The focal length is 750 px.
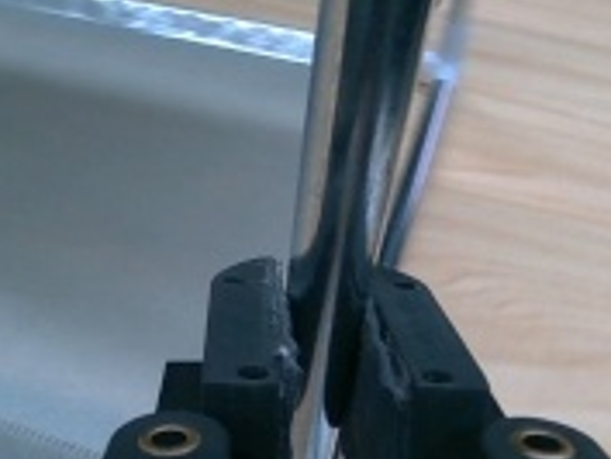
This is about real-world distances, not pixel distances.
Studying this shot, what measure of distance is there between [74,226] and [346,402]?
7.12 inches

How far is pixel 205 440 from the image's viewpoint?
7.0cm

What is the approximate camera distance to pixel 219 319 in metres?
0.089

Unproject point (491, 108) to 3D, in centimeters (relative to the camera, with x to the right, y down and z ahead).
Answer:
(8.2, -5.3, 34.6)

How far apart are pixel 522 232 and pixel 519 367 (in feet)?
0.217

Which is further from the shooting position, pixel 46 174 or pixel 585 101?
pixel 585 101

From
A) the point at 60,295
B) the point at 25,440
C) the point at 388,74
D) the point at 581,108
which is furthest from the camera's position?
the point at 581,108

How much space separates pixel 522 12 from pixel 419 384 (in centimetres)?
39.8

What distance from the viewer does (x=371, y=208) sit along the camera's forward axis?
85 millimetres

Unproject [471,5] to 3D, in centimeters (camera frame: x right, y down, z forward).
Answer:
(8.9, -12.1, 42.8)

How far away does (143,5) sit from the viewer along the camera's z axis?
39.8 cm

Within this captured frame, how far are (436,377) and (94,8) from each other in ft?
1.178

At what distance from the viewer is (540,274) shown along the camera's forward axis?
0.258 metres

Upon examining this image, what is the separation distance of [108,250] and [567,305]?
151 mm

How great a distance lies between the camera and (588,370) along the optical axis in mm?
225

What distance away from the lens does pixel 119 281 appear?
0.235m

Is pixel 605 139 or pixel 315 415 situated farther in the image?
pixel 605 139

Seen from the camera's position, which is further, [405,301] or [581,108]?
[581,108]

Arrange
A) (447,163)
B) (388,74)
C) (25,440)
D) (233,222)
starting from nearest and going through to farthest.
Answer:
(388,74) < (25,440) < (233,222) < (447,163)

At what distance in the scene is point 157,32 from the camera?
1.224ft

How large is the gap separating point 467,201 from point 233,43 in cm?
15.0

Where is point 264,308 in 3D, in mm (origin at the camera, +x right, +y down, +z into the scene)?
(-5, 10, 92)

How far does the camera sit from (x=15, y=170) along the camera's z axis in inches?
10.83
